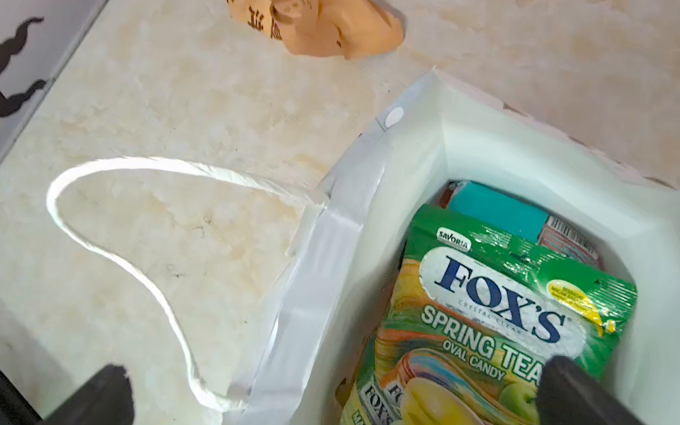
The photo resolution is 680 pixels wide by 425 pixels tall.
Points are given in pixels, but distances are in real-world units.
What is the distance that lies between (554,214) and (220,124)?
0.340m

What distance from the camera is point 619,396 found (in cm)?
26.8

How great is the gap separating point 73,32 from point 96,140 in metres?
0.206

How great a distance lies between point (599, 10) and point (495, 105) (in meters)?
0.333

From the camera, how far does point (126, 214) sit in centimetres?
49.6

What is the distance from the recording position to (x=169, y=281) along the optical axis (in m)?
0.474

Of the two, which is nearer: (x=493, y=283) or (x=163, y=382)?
(x=493, y=283)

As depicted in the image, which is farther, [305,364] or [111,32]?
[111,32]

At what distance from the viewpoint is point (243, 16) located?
418 millimetres

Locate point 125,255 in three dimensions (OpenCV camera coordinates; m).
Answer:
(-0.231, 0.039, 0.490)

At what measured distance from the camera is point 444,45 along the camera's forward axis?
1.438 feet

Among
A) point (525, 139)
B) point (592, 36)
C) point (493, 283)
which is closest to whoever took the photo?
point (525, 139)

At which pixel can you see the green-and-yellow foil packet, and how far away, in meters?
(473, 356), 0.281 meters

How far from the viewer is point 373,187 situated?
0.208 metres

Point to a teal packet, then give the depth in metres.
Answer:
(493, 210), 0.330 metres

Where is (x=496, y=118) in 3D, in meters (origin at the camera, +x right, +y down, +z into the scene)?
(0.064, -0.037, 0.181)

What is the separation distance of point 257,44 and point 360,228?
13.64 inches

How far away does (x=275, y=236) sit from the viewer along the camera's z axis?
0.454 m

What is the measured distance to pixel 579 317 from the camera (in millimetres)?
279
